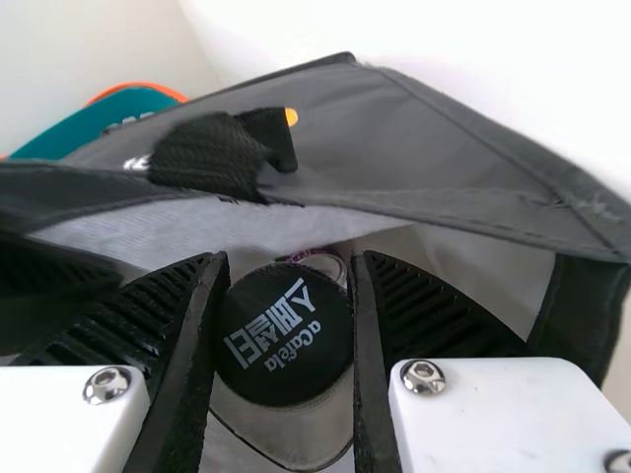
[INFO] point 468,314 camera distance: 8.6 cm
[INFO] farther object (point 425,373 | point 572,18): point 572,18
[INFO] distance between point 196,195 and point 48,270: 5.2 cm
[INFO] depth to point 117,68: 63.4 cm
